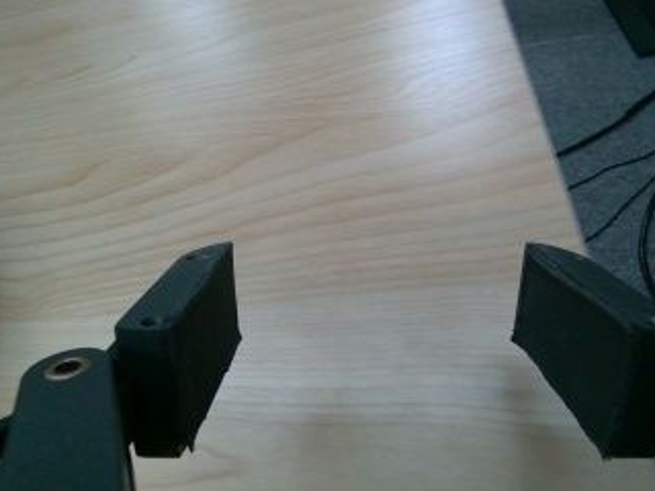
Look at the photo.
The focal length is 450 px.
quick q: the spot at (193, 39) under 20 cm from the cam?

No

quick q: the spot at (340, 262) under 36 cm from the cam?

Yes

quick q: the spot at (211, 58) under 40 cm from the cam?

Yes

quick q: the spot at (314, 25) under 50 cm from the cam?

Yes

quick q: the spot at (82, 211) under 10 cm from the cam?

No

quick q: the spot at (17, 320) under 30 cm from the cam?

Yes

